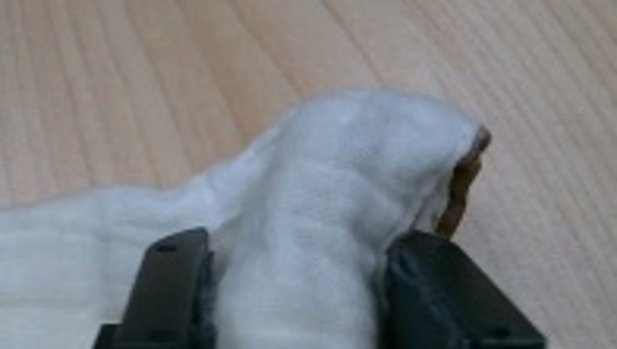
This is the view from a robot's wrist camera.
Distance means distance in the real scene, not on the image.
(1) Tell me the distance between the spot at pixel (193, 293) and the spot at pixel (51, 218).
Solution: 4.0 centimetres
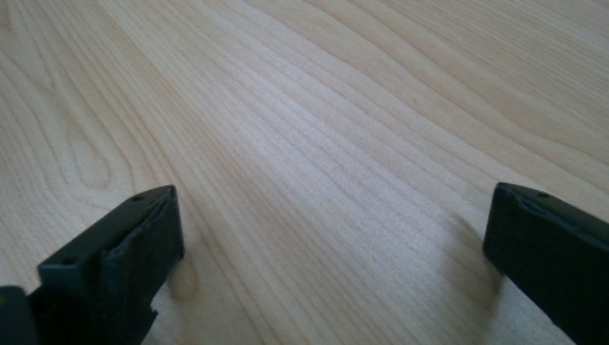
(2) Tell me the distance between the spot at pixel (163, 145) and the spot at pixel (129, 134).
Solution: 1.4 centimetres
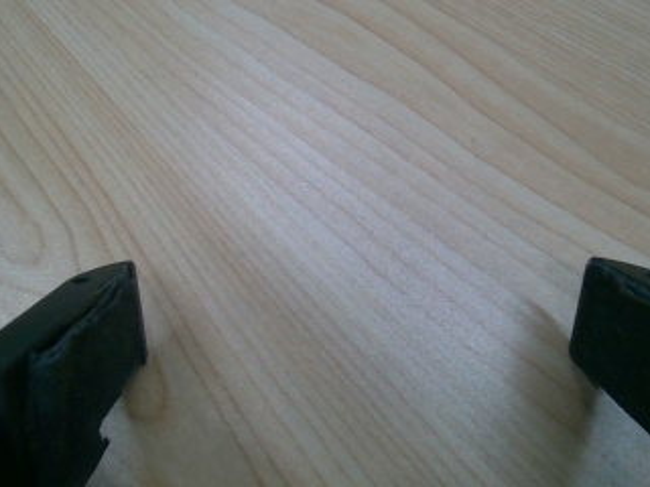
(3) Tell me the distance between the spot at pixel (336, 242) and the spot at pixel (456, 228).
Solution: 3.0 centimetres
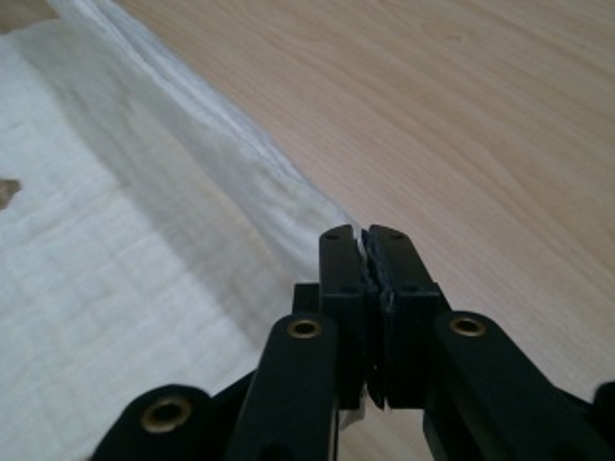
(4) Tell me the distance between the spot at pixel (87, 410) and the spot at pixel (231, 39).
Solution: 21.6 centimetres
